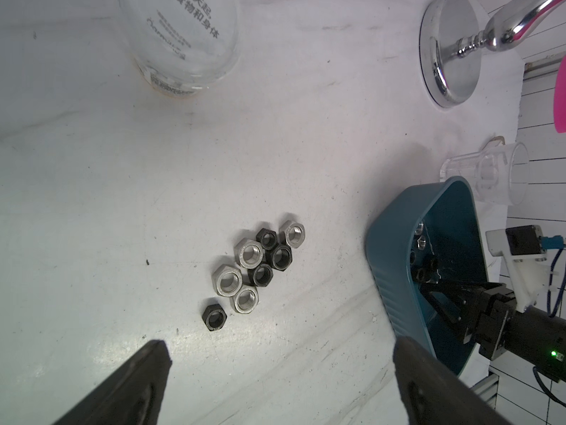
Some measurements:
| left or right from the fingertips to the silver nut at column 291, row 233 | right |
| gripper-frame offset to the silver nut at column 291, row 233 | 0.7 inches to the right / 1.7 inches down / 5.9 inches forward |
